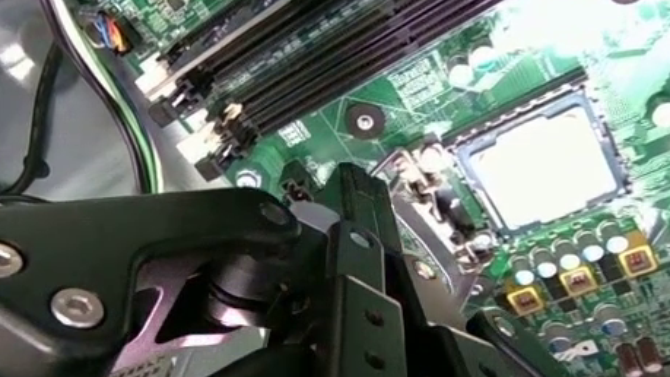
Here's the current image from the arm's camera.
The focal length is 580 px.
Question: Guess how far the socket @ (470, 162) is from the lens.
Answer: Around 16.9 centimetres.

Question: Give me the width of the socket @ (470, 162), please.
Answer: Around 3.6 centimetres across.

